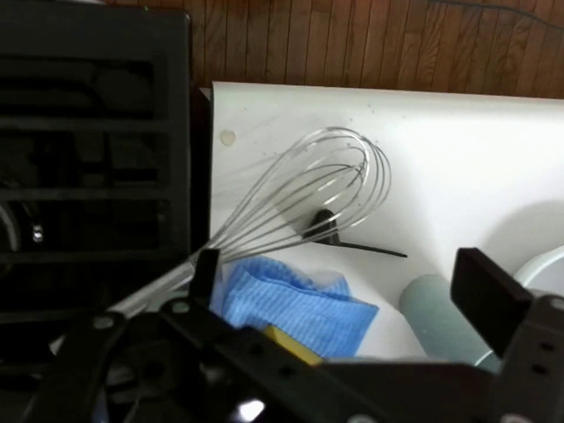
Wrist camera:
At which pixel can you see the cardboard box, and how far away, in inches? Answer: not in this picture
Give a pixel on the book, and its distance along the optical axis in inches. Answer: no book in view
At which pixel can you see a light blue cup, and how far away, in inches? Answer: (436, 319), 15.0 inches
The whisk @ (319, 182) — depth (inches)? Leave out the unit. Answer: 15.0
